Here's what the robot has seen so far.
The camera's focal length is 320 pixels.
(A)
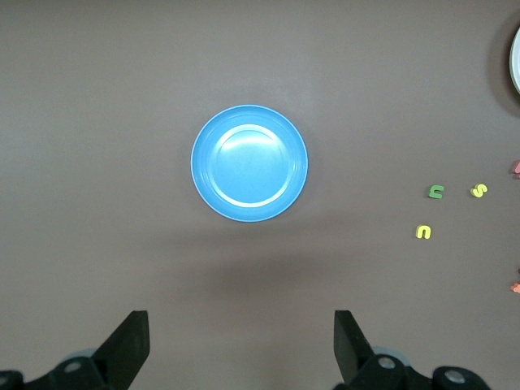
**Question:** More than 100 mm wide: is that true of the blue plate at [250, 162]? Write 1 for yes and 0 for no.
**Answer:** 1

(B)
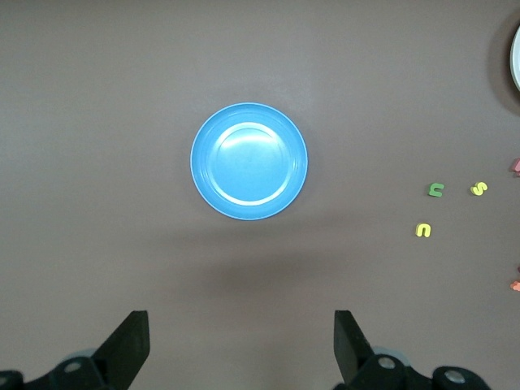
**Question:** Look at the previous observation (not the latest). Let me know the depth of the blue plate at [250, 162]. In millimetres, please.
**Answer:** 548 mm

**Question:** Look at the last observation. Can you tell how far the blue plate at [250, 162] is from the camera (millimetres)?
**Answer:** 548 mm

